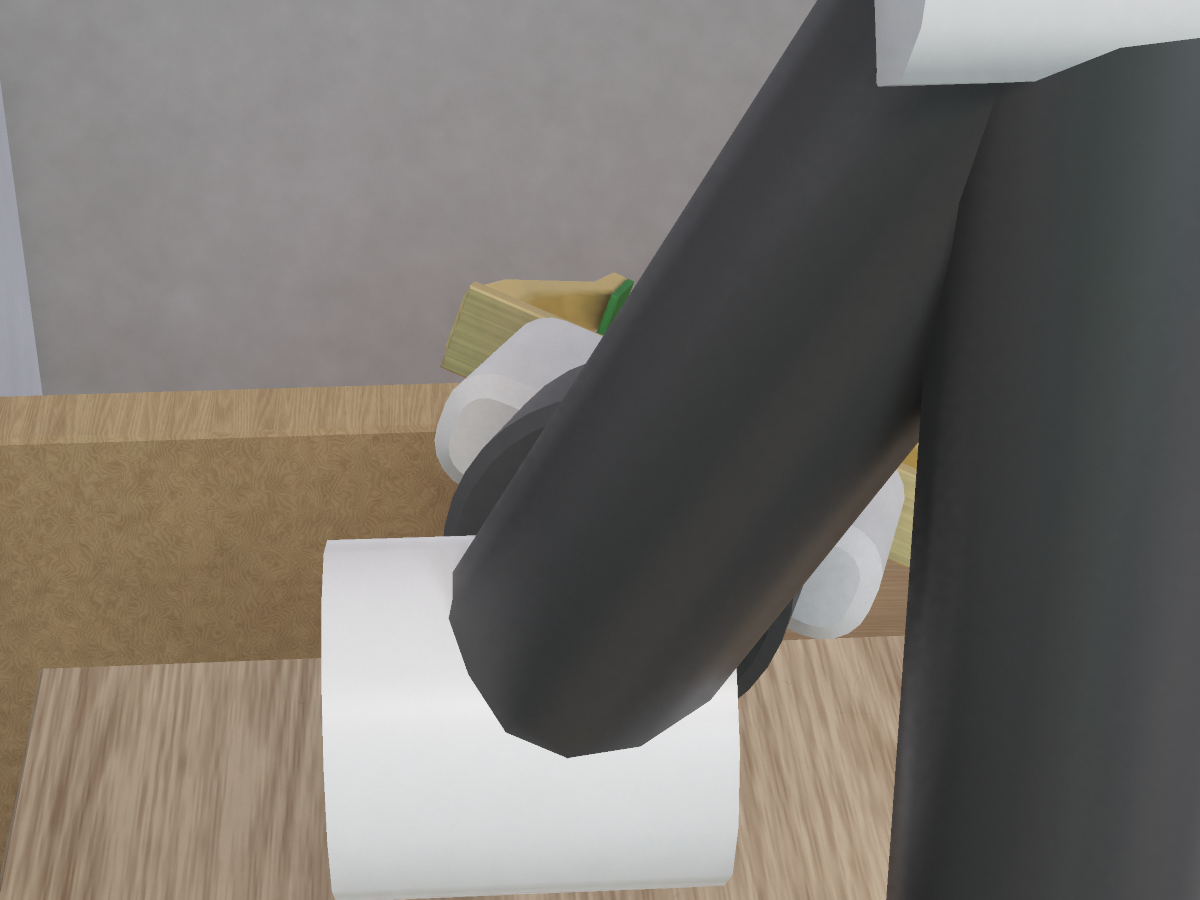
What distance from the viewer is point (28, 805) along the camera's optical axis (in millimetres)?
974

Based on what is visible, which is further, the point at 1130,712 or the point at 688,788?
the point at 688,788

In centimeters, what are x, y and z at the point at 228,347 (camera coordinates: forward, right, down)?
(259.1, -40.7, -11.2)

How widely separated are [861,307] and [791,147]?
2.1cm

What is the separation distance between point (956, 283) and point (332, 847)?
135mm

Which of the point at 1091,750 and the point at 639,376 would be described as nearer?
the point at 1091,750

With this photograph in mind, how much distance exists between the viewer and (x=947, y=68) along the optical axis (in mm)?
252

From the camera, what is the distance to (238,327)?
2578mm

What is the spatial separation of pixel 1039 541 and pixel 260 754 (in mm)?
761

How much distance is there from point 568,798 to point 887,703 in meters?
0.703

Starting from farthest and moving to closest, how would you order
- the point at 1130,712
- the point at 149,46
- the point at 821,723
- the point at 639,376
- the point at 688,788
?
the point at 149,46, the point at 821,723, the point at 688,788, the point at 639,376, the point at 1130,712

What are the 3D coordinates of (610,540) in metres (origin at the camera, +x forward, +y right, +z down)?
(0.319, 0.001, 0.012)

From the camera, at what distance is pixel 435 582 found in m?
0.356

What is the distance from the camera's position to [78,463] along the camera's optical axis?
1695 mm

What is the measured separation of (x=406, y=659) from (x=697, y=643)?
46mm

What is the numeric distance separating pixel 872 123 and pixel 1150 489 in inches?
2.08

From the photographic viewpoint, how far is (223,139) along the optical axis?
2.457 m

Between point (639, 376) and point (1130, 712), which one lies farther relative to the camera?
point (639, 376)

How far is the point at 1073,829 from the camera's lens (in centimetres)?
29.3

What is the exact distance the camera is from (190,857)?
949 millimetres

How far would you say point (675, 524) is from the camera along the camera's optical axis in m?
0.312

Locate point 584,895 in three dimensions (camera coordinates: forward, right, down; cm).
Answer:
(93.3, -0.6, 17.6)

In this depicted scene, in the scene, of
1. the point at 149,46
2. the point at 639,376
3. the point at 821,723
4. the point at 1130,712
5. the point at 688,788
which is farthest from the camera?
the point at 149,46
